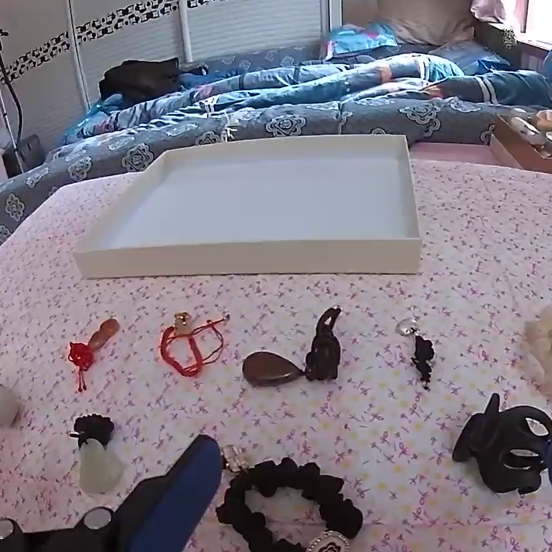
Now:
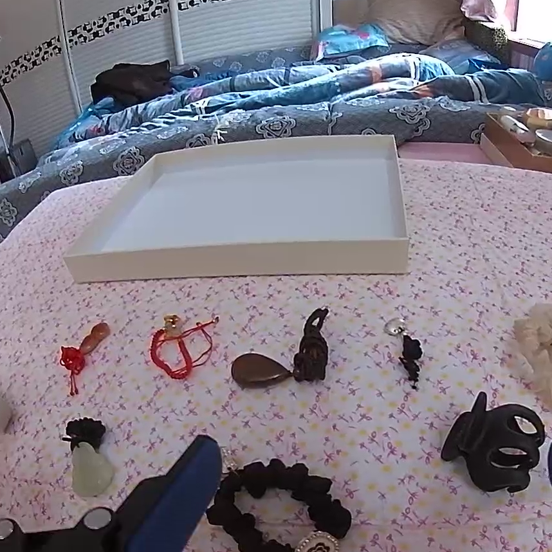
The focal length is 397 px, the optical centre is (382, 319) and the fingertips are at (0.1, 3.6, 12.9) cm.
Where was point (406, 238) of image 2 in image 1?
[418, 238]
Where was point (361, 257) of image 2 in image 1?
[373, 257]
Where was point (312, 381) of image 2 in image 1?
[324, 380]
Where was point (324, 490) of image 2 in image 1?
[336, 489]
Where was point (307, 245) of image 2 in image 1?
[320, 244]
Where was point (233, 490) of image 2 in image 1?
[243, 489]
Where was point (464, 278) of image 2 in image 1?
[475, 280]
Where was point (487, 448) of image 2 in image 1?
[499, 450]
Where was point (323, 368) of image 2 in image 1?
[335, 368]
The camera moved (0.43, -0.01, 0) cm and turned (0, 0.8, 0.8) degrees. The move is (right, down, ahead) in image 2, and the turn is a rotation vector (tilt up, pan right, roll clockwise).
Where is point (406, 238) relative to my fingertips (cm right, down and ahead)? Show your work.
In image 1: (418, 238)
Lens distortion: small
Without the rotation = (418, 238) rotated by (0, -0.8, -0.8) degrees = (411, 238)
Shift in x = 411 − 406 = 5 px, too small to triangulate
Depth by eye ≈ 29.5 cm
Right of the camera = (x − centre x) × depth / focal length = (406 − 382) × 29.5 / 397 = 1.8 cm
Down from the camera = (y − centre y) × depth / focal length = (238 − 319) × 29.5 / 397 = -6.0 cm
From the fingertips = (right, down, depth) − fingertips = (1.8, -6.0, 29.5) − (0.1, 3.6, 12.9) = (1.7, -9.6, 16.6) cm
Between the fingers? no
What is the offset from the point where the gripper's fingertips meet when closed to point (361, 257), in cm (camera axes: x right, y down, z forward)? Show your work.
In image 1: (373, 257)
Lens distortion: small
Without the rotation = (373, 257) rotated by (0, -0.8, -0.8) degrees = (367, 257)
Shift in x = 367 − 361 = 6 px, too small to triangulate
Depth by eye ≈ 30.4 cm
Right of the camera = (x − centre x) × depth / focal length = (361 − 382) × 30.4 / 397 = -1.6 cm
Down from the camera = (y − centre y) × depth / focal length = (257 − 319) × 30.4 / 397 = -4.7 cm
From the fingertips = (right, down, depth) − fingertips = (-1.6, -4.7, 30.4) − (0.1, 3.6, 12.9) = (-1.7, -8.3, 17.5) cm
Between the fingers? no
